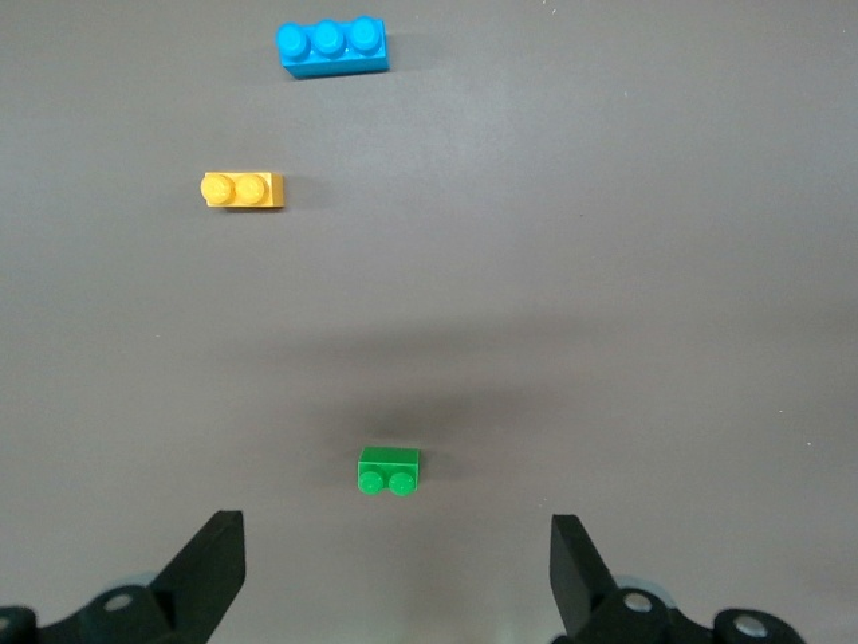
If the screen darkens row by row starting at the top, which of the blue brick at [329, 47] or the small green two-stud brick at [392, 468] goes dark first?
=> the blue brick
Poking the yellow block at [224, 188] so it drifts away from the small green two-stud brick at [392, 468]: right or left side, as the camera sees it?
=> right
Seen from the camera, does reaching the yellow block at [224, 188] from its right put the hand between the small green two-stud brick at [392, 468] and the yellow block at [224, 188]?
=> yes
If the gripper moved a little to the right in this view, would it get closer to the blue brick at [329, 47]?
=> no
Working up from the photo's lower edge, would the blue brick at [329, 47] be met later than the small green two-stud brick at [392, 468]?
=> yes
